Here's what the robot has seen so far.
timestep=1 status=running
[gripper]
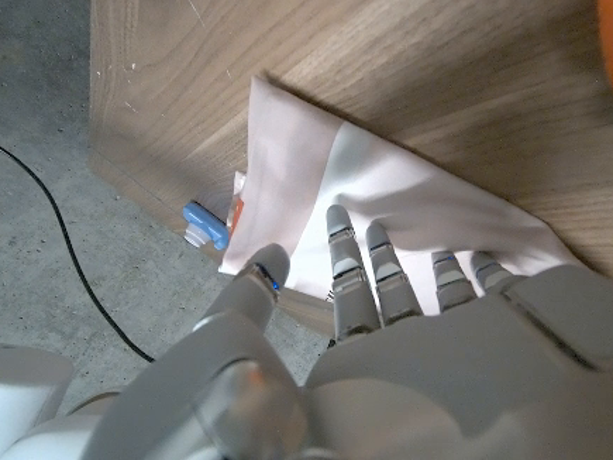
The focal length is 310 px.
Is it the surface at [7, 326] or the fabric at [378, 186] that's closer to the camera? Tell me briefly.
The closer one is the fabric at [378, 186].

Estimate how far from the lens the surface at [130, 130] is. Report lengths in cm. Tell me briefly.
It's 43.4 centimetres away.

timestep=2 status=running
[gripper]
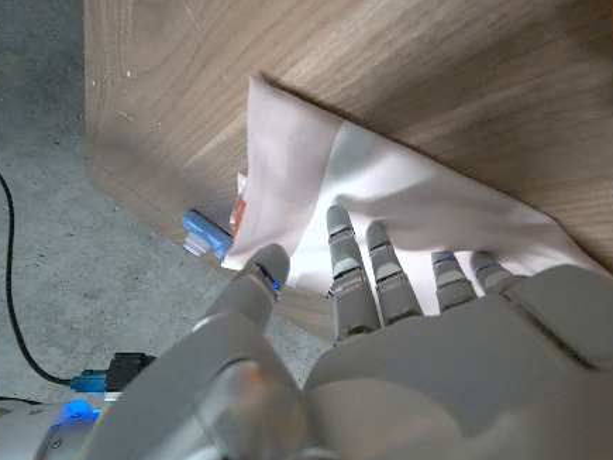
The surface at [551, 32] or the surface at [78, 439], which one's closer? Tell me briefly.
The closer one is the surface at [551, 32].

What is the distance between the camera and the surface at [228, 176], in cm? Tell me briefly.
Approximately 35.1 centimetres.

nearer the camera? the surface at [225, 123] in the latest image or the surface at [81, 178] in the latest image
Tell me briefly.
The surface at [225, 123] in the latest image, I think.

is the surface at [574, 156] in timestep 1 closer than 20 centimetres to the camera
yes

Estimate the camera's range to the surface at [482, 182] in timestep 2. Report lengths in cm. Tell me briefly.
I'd say 16.2 centimetres.

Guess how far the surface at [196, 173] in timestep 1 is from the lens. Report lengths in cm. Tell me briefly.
Roughly 42.6 centimetres from the viewpoint.

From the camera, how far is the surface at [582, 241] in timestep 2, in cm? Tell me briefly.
The camera is 15.3 centimetres from the surface at [582, 241] in timestep 2.

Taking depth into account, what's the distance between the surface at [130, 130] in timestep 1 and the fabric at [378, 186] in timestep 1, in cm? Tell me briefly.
Approximately 36.6 centimetres.

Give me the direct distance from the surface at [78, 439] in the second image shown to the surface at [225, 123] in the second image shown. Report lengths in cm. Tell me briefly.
Approximately 22.7 centimetres.

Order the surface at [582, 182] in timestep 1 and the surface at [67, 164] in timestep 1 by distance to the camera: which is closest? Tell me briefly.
The surface at [582, 182] in timestep 1 is closer.

